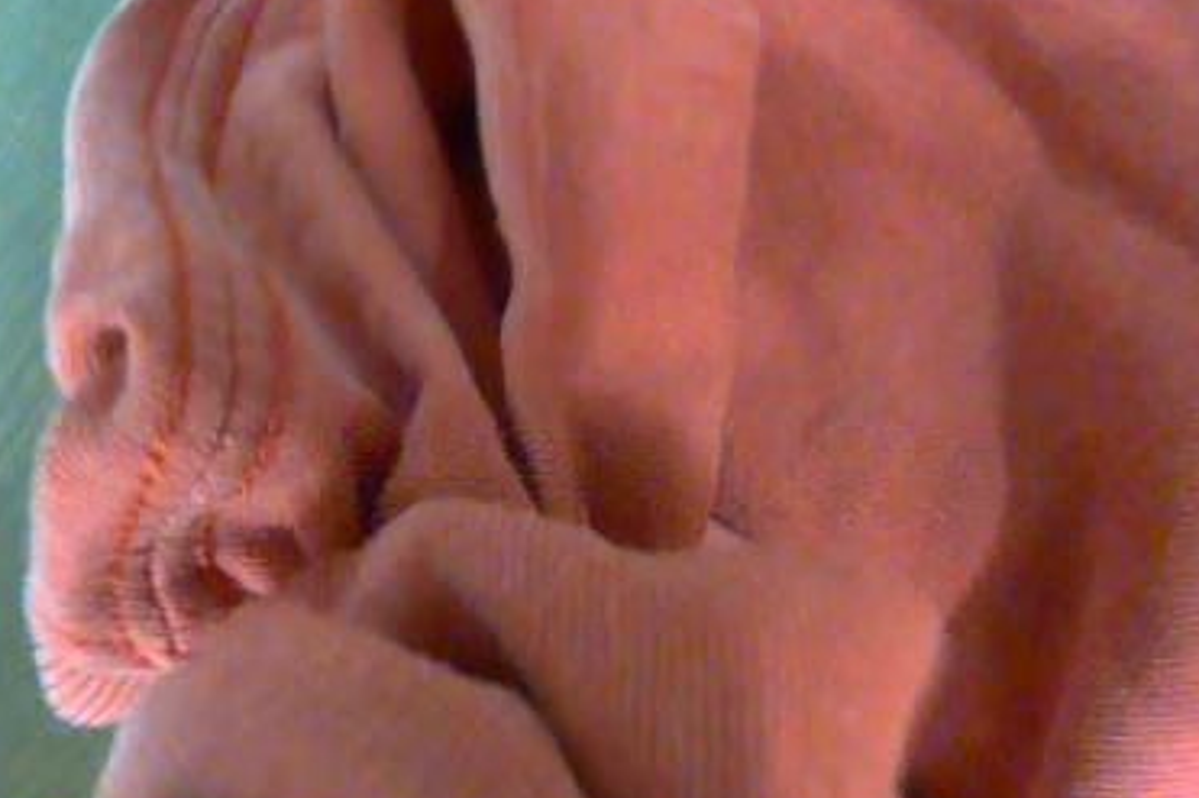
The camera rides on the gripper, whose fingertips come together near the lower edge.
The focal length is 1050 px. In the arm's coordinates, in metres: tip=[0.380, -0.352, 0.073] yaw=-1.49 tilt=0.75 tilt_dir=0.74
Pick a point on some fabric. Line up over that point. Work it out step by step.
Fabric: pixel (816, 450)
Where the gripper would land: (786, 666)
Gap right in the image ≈ 0.011 m
Gap up in the image ≈ 0.031 m
Image right, in the arm's axes = (cos(yaw), sin(yaw)) = (cos(-1.49), sin(-1.49)) = (0.081, -0.997)
Image up, in the arm's axes = (-sin(yaw), cos(yaw)) = (0.997, 0.081)
Move = gap right · image right + gap up · image up = 0.011 · (0.081, -0.997) + 0.031 · (0.997, 0.081) = (0.032, -0.008) m
Goal = tip + move = (0.380, -0.352) + (0.032, -0.008) = (0.412, -0.360) m
Distance to move = √(0.032² + (-0.008)²) = 0.033 m
Lined up before the move (within 0.02 m)? 0.033 ≥ 0.02, so no
